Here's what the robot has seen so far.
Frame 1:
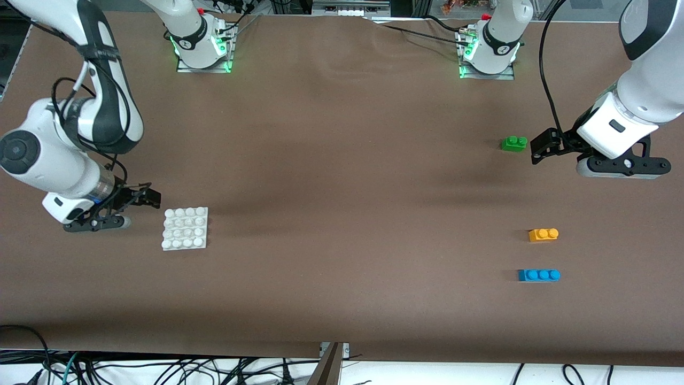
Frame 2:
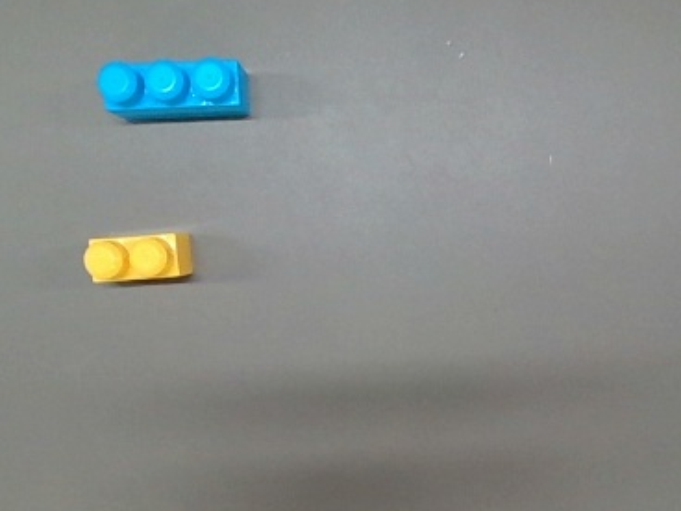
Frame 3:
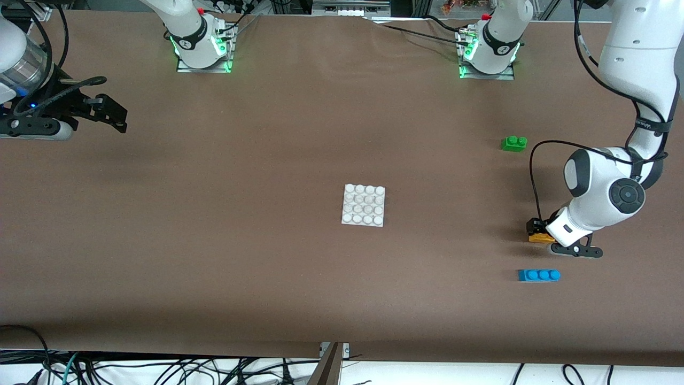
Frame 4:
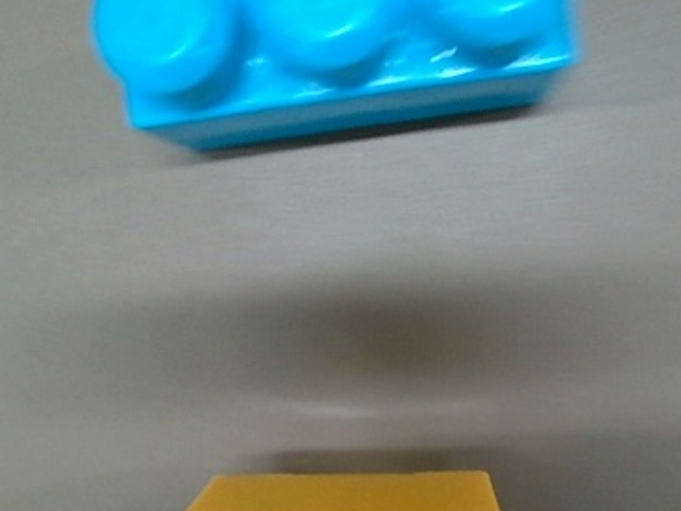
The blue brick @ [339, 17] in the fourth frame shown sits 0.137 m from the camera.
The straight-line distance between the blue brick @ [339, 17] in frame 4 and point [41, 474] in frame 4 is 0.147 m.
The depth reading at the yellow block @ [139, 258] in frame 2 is 0.508 m.
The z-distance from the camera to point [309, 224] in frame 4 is 0.190 m.
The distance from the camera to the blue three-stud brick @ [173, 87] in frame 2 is 0.504 m.
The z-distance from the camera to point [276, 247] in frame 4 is 0.191 m.
